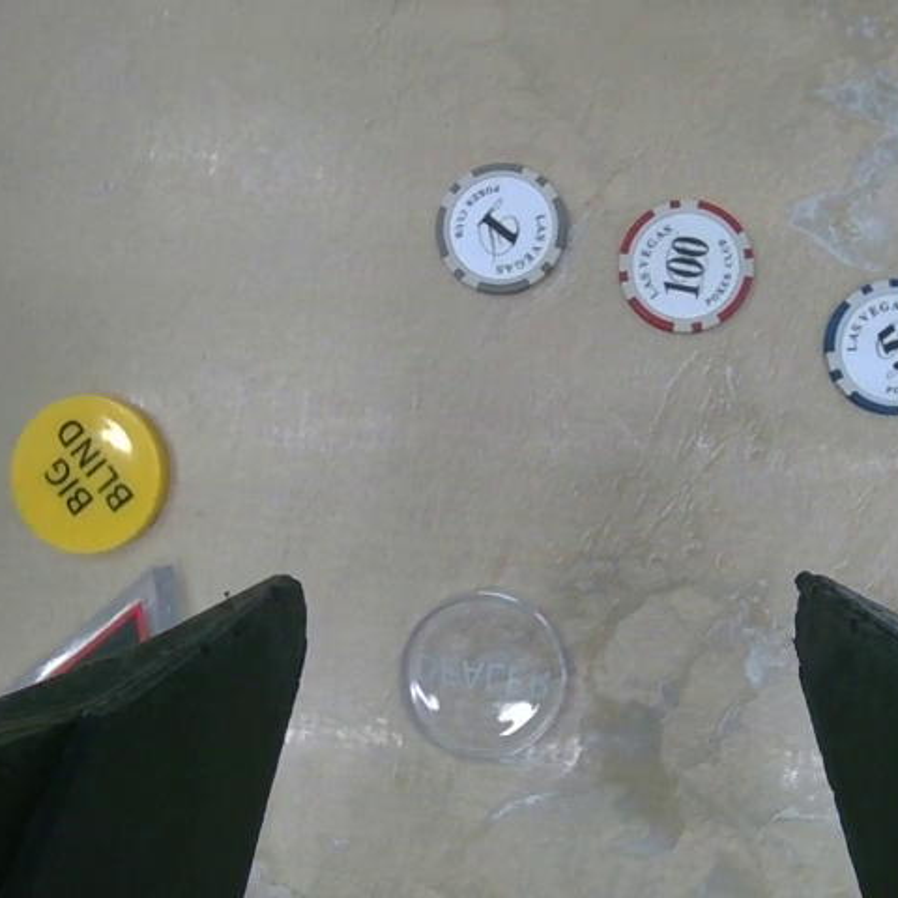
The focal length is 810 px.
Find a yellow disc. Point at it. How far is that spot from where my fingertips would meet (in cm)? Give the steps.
Where the fingertips would meet: at (549, 604), depth ≈ 14.8 cm
Yellow disc: at (90, 472), depth ≈ 25.3 cm
Forward = object depth - fingertip depth = 25.3 - 14.8 = 10.5 cm
Right of the fingertips ≈ -14.5 cm
Down from the fingertips ≈ -2.2 cm
Straight-line distance = √(forward² + right² + down²) = √(10.5² + (-14.5)² + (-2.2)²) = 18.0 cm
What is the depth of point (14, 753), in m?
0.068
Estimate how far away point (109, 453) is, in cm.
25.2
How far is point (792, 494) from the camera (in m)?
0.241
